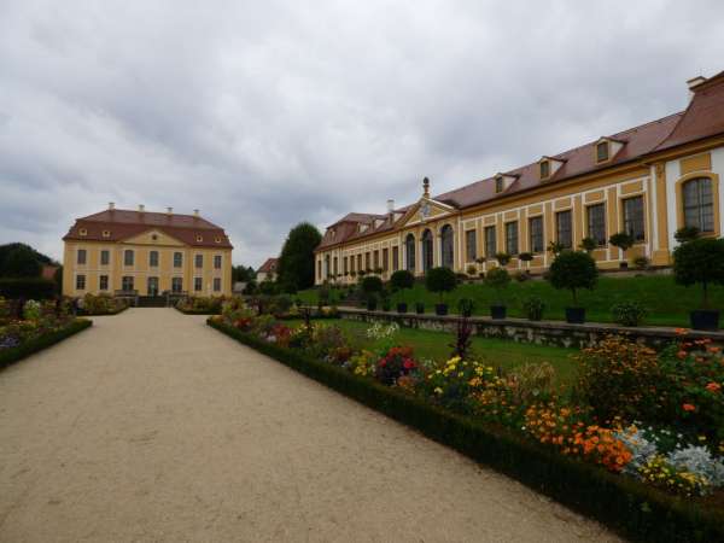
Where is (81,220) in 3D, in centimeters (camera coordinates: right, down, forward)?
(-3225, -590, 4831)

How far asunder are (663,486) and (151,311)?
34.4 meters

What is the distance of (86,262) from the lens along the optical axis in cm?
4703

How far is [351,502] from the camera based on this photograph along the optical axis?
3094 millimetres

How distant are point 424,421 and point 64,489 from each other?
10.8 ft

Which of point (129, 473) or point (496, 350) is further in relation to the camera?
point (496, 350)

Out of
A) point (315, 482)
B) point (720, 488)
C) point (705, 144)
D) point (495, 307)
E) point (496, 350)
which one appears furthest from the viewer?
point (705, 144)

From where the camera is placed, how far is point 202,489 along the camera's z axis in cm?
329

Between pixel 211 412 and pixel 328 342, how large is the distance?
3281 millimetres

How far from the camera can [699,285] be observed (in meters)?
13.9

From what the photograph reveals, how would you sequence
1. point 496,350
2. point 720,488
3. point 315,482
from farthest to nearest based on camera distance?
point 496,350
point 315,482
point 720,488

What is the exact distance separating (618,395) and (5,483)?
17.3 feet

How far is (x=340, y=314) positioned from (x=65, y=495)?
19083mm

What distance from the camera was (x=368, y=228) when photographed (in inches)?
1805

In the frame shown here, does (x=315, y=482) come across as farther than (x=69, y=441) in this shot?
No

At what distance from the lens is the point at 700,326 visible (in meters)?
8.55

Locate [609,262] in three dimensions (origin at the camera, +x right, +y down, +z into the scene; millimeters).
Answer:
(12344, -451, 20922)

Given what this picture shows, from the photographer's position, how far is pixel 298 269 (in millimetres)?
56375

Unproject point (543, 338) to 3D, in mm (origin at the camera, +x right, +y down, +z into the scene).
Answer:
(4605, 1698, 10656)

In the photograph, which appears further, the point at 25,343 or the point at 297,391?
the point at 25,343

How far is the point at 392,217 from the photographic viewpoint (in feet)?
137

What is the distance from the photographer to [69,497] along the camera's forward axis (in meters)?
3.13

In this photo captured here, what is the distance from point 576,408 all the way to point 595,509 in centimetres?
109
